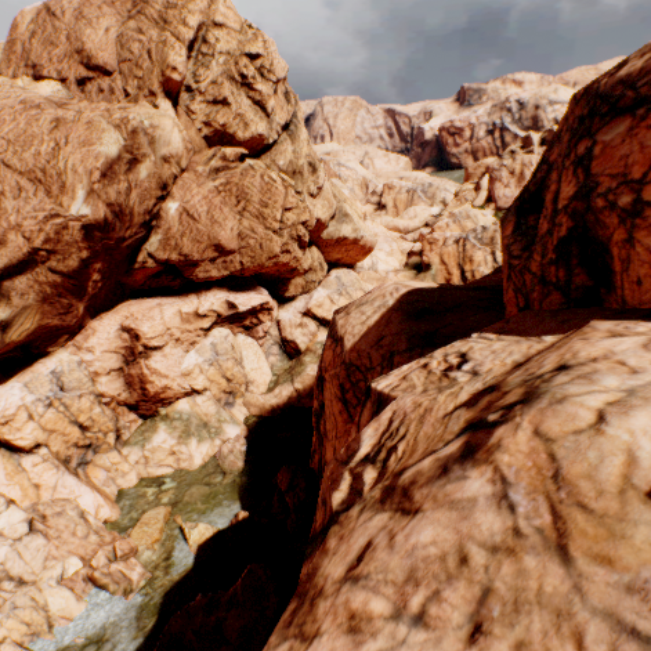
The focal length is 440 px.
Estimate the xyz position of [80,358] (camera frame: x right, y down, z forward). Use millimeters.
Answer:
(-17103, 2354, 30806)

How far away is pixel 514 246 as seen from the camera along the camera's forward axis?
14.7 metres

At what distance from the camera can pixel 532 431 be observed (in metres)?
5.73

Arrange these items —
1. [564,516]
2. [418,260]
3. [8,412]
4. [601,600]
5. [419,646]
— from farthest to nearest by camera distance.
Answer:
1. [418,260]
2. [8,412]
3. [564,516]
4. [419,646]
5. [601,600]

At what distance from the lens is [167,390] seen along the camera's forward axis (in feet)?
109

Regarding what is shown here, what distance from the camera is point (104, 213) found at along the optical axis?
88.7ft

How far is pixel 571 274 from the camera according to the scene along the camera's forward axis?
10.8m

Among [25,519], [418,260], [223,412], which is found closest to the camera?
[25,519]

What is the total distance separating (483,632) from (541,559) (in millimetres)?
918

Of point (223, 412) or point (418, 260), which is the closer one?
point (223, 412)

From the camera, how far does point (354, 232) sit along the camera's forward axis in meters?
43.6

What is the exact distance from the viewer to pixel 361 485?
7463 mm

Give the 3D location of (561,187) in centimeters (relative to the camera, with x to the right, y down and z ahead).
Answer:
(588, -343, 1111)

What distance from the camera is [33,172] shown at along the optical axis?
2445cm

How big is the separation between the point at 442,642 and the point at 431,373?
6175 millimetres

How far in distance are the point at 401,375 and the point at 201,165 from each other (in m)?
30.4

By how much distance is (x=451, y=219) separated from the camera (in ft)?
184

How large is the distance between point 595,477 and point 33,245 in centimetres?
2847

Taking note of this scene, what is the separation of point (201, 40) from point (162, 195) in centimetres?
1329

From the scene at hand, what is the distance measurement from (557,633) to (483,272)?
44.5 metres

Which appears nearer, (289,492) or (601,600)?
(601,600)

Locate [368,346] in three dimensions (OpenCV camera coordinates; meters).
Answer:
(1.87, 0.93, 19.38)

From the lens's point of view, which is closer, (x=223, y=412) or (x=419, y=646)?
(x=419, y=646)
